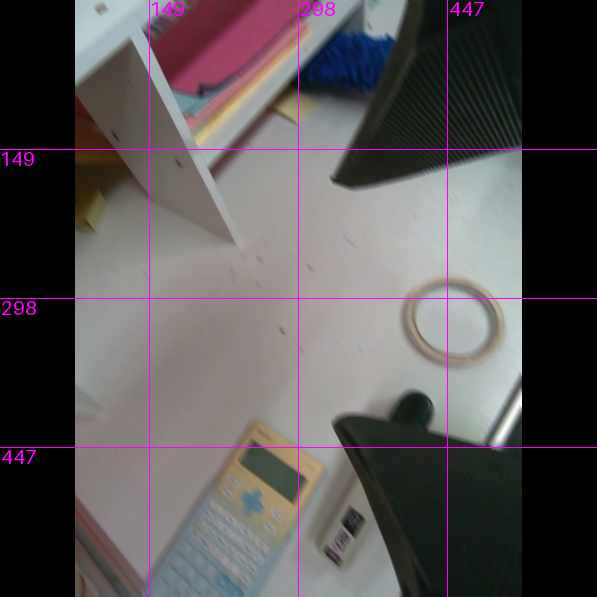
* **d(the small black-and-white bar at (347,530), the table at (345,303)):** 21.1 cm
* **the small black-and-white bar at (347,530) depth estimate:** 27.3 cm
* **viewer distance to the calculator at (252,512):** 30.8 cm
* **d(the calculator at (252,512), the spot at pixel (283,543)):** 3.5 cm
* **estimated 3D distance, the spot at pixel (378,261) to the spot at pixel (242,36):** 29.5 cm
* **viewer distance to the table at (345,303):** 39.6 cm
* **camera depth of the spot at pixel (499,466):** 10.4 cm
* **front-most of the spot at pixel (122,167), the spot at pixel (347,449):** the spot at pixel (347,449)
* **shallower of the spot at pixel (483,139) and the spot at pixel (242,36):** the spot at pixel (483,139)
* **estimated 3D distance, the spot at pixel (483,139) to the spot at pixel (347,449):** 10.5 cm
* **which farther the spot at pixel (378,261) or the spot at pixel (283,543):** the spot at pixel (378,261)
